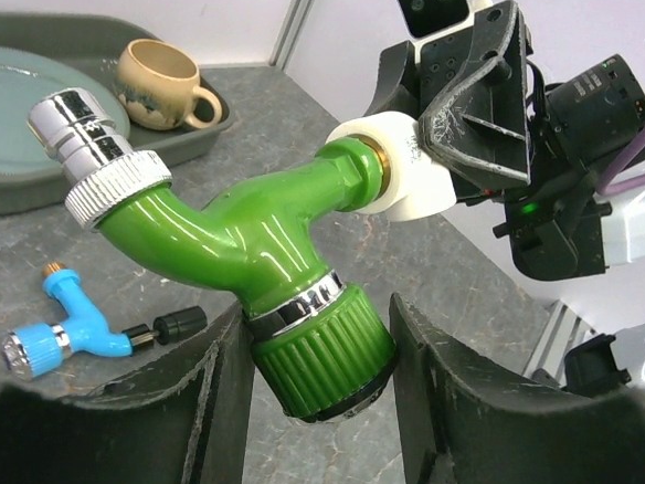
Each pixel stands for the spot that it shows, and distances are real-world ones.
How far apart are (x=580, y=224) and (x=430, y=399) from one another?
285 mm

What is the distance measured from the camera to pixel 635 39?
1.889 ft

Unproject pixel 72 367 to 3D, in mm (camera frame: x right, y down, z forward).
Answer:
(-201, 101, 346)

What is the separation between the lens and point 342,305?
11.4cm

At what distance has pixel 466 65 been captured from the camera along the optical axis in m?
0.215

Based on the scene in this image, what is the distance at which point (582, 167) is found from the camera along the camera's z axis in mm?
291

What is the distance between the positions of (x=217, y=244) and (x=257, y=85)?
2.475 ft

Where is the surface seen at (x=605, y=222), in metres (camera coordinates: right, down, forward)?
(0.205, -0.014, 0.307)

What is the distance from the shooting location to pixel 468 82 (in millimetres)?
196

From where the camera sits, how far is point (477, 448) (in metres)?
0.059

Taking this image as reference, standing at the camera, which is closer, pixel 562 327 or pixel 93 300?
pixel 93 300

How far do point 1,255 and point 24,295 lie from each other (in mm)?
47

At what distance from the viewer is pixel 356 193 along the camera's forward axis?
149 millimetres

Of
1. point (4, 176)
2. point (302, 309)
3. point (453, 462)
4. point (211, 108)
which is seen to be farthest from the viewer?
point (211, 108)

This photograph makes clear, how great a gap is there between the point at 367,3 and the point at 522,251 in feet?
2.089

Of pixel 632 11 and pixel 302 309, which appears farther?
pixel 632 11

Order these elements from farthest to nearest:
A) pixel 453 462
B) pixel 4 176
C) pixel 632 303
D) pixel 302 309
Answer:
pixel 632 303 > pixel 4 176 > pixel 302 309 > pixel 453 462

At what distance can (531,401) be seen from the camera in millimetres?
62

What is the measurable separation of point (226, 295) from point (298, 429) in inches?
6.07

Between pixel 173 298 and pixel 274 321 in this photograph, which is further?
pixel 173 298

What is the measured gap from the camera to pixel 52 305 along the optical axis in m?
0.372

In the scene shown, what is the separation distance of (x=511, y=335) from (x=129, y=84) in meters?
0.610

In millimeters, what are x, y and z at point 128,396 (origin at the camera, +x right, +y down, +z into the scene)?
(-32, 25, 70)
